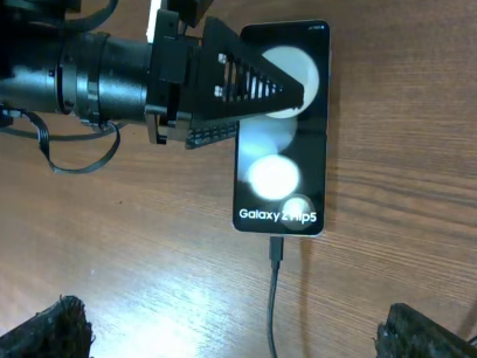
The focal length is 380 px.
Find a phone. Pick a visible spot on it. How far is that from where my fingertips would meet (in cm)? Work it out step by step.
Where the fingertips would meet: pixel (237, 319), depth ~ 9.5 cm
Phone: pixel (282, 138), depth ~ 30.2 cm
Forward = object depth - fingertip depth = 30.2 - 9.5 = 20.7 cm
Right of the fingertips ~ 3.5 cm
Down from the fingertips ~ -6.8 cm
Total distance = sqrt(forward**2 + right**2 + down**2) = sqrt(20.7**2 + 3.5**2 + (-6.8)**2) = 22.1 cm
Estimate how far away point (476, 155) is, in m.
0.232
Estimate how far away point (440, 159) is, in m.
0.244
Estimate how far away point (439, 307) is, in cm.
24.0
